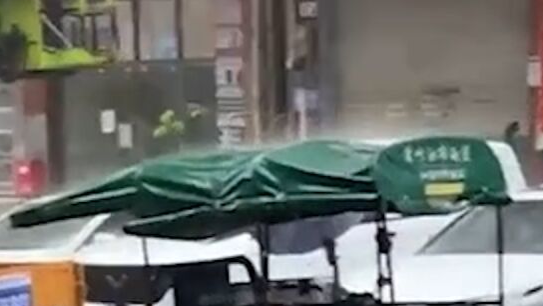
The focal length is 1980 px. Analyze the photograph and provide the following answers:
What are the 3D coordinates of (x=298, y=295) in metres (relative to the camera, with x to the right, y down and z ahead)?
(0.15, 0.78, 10.79)

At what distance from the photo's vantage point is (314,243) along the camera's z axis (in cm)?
1144

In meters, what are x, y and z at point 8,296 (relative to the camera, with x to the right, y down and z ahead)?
(-1.55, 0.85, 11.72)

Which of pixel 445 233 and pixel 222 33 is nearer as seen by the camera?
pixel 445 233

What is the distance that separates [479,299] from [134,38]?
1550 cm

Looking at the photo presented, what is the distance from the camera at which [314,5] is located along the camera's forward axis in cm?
2512

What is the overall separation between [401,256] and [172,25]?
13.0m

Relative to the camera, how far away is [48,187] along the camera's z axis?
27.3 meters

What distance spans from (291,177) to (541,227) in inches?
165

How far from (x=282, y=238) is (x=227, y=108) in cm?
1446

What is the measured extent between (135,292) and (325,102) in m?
11.8

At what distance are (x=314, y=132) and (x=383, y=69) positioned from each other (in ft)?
3.85

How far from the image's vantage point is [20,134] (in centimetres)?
2770

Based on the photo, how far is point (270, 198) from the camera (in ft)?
31.3

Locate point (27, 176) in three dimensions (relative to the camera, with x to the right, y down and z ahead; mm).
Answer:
(-3369, 326, 27442)

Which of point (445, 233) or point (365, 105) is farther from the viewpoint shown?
point (365, 105)

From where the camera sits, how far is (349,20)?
82.2 ft

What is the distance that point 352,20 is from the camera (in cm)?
2507

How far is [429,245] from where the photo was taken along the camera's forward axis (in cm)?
1386

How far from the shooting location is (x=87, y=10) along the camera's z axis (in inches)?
973
